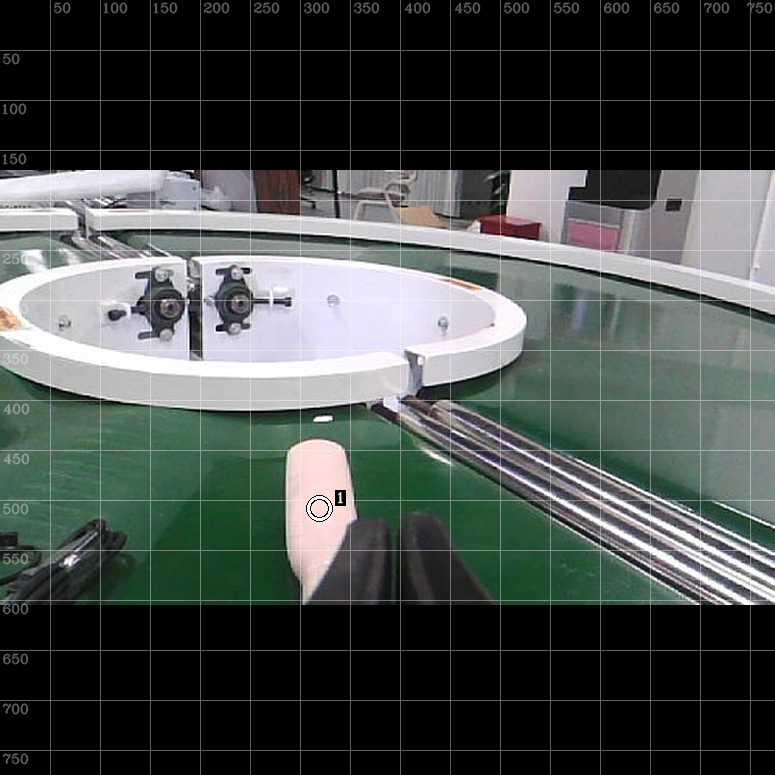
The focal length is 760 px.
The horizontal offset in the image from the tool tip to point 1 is 4 centimeters left.
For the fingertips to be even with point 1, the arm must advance 26 centimeters.
